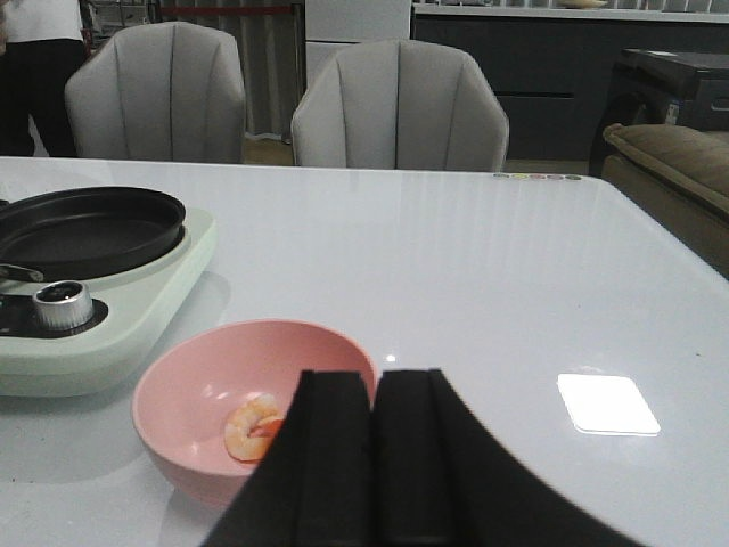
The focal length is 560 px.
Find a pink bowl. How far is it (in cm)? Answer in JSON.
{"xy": [209, 375], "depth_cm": 35.7}
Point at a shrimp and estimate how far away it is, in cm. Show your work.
Position in the image: (252, 426)
Edges: (234, 458), (269, 394)
Apparent span = sqrt((269 - 234)^2 + (458 - 394)^2) = 73 px
Physical span: about 4.5 cm
Distance = focal length * physical span / apparent span = 560 * 4.5 / 73 = 34.5 cm
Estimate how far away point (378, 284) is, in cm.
55.5
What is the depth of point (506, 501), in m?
0.07
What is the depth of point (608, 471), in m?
0.34
